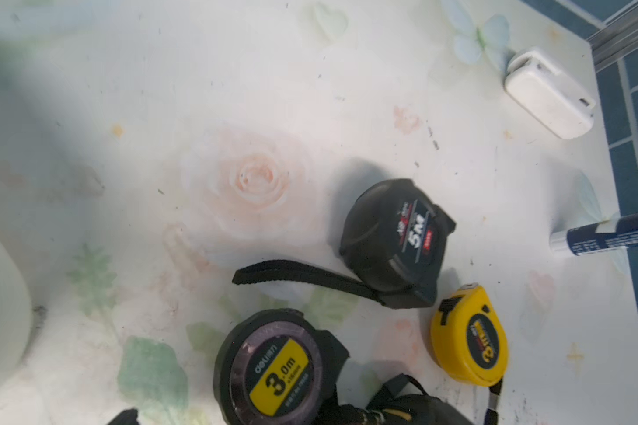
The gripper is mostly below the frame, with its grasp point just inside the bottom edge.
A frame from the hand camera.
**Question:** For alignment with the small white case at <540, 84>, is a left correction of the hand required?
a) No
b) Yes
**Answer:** a

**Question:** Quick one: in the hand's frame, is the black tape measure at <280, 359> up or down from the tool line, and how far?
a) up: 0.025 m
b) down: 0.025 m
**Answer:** b

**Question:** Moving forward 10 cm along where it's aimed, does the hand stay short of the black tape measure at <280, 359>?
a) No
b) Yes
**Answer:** a

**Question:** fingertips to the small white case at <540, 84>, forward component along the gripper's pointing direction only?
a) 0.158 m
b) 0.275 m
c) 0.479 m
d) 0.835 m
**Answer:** b

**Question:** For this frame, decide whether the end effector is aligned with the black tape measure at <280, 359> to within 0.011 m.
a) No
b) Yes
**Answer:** a

